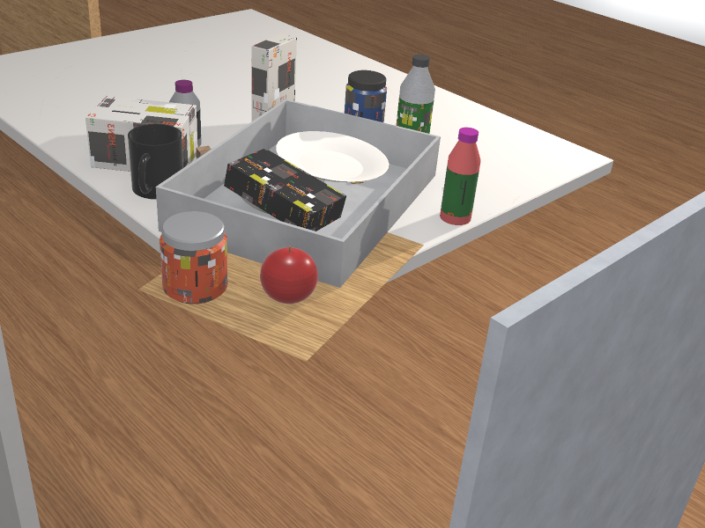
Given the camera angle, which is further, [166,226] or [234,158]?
[234,158]

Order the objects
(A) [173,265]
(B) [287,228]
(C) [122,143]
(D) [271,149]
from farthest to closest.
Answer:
1. (D) [271,149]
2. (C) [122,143]
3. (B) [287,228]
4. (A) [173,265]

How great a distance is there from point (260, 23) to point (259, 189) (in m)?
1.070

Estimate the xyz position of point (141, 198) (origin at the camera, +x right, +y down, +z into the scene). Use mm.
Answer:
(-336, -105, 1339)

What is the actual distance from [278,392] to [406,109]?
1.073m

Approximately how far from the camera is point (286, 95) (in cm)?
155.7

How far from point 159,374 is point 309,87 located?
97.5 centimetres

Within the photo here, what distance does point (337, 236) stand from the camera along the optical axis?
4.187 ft

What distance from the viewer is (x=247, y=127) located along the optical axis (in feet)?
4.642

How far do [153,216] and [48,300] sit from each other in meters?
1.439

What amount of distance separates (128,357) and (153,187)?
1163 mm

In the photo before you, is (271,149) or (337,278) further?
(271,149)

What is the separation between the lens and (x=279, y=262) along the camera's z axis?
108.7cm

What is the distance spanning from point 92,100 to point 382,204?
73.1 centimetres

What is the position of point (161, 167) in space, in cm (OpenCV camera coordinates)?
(-29.8, -15.1, 131.2)

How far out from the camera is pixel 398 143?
1.471 meters

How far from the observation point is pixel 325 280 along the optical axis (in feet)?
3.838

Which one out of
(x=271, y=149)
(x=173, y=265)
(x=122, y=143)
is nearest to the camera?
(x=173, y=265)

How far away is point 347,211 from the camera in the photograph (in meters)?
1.342

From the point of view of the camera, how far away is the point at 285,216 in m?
1.192

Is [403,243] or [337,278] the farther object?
[403,243]

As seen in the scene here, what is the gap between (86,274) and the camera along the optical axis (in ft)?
8.885

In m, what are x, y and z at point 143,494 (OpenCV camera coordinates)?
(-0.491, 0.540, 1.970)
